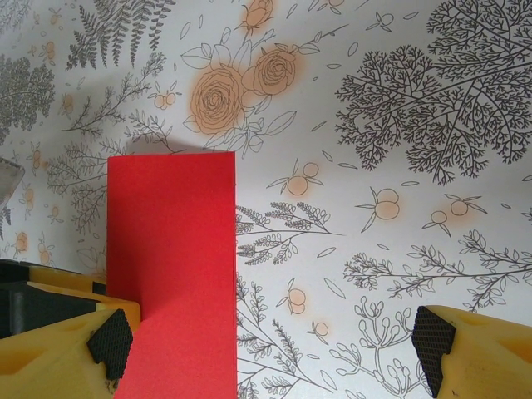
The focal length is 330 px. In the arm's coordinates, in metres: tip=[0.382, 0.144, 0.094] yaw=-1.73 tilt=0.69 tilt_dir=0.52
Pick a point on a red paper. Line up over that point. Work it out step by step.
Red paper: pixel (172, 257)
Spot straight below the gripper: (344, 279)
Offset right in the image ~ -0.104 m
Offset up in the image ~ 0.010 m
Image right, in the arm's axes = (cos(yaw), sin(yaw)) = (cos(-1.73), sin(-1.73)) = (-0.159, -0.987)
Image up, in the arm's axes = (-sin(yaw), cos(yaw)) = (0.987, -0.159)
Move = offset right * image right + offset up * image up = -0.104 * (-0.159, -0.987) + 0.010 * (0.987, -0.159) = (0.026, 0.101) m
Goal = tip + move = (0.382, 0.144) + (0.026, 0.101) = (0.408, 0.245) m
Distance to move = sqrt(0.026**2 + 0.101**2) = 0.104 m
Lined up before the move (within 0.02 m)? 0.104 >= 0.02, so no
